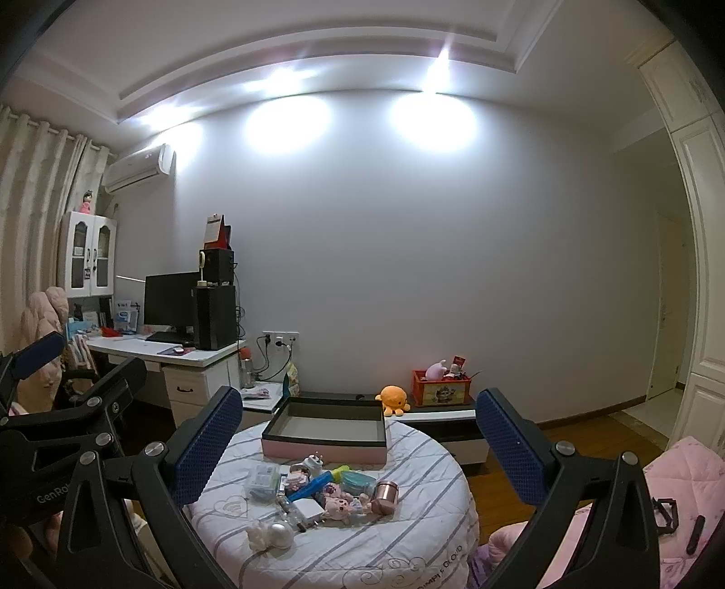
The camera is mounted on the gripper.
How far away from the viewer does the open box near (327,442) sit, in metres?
0.547 m
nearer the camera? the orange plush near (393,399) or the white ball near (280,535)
the white ball
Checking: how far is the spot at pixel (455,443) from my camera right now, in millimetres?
1320 mm
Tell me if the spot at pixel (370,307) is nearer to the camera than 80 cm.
no
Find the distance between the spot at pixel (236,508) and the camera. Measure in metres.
0.366 m
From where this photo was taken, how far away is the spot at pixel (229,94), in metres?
1.465 m
